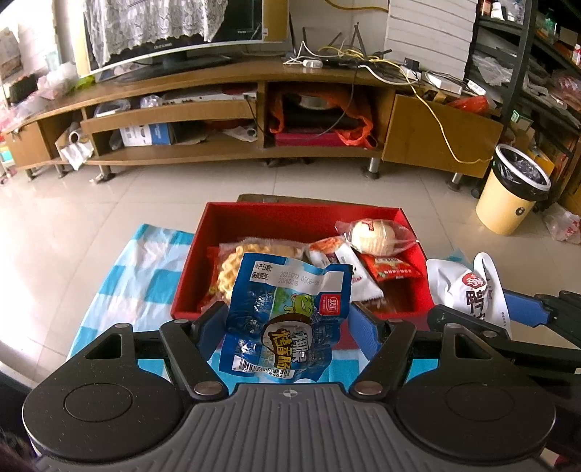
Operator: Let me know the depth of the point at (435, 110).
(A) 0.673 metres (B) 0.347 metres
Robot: A
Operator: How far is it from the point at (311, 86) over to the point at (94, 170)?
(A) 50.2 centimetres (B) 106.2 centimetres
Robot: B
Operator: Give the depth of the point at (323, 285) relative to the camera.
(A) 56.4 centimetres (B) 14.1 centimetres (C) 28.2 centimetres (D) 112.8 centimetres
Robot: B
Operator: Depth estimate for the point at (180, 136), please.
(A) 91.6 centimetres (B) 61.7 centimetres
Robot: A
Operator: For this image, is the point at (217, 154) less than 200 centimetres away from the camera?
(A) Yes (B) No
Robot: A
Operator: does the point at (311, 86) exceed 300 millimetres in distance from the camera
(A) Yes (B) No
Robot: A
